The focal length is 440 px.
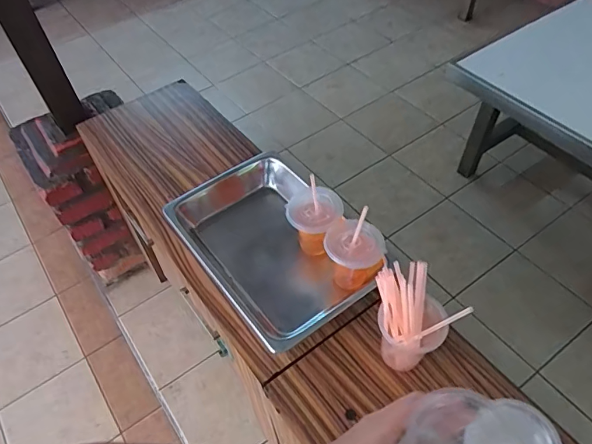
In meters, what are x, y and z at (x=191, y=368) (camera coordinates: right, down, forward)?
(-0.305, 0.424, 1.248)

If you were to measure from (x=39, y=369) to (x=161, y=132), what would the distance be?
2.958 ft

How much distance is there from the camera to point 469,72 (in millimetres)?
1415

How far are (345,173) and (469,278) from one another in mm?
589

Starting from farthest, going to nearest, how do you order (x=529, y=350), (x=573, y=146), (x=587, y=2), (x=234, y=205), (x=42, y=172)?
(x=573, y=146)
(x=587, y=2)
(x=529, y=350)
(x=42, y=172)
(x=234, y=205)

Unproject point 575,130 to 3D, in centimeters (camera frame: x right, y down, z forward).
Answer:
(91.5, -29.5, 152.3)

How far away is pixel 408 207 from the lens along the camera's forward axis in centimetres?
161.1

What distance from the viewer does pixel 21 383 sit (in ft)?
4.331

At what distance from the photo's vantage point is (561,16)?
4.703 ft

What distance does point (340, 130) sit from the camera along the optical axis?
74.38 inches

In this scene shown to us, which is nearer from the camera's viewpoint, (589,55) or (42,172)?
(42,172)

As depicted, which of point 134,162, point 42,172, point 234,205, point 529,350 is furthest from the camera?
point 529,350

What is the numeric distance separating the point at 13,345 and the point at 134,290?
0.433 metres

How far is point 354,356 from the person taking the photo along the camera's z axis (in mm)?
698

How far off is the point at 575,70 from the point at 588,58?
46 mm

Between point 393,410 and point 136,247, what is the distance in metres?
1.209

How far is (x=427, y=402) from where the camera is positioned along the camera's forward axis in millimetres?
345

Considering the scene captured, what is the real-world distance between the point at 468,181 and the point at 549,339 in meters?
0.630

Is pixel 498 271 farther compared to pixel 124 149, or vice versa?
pixel 498 271

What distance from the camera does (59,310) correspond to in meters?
1.454

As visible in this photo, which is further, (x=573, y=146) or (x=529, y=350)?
(x=573, y=146)

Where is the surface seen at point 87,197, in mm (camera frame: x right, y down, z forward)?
(-556, -63, 1160)

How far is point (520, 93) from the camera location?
1.460 m
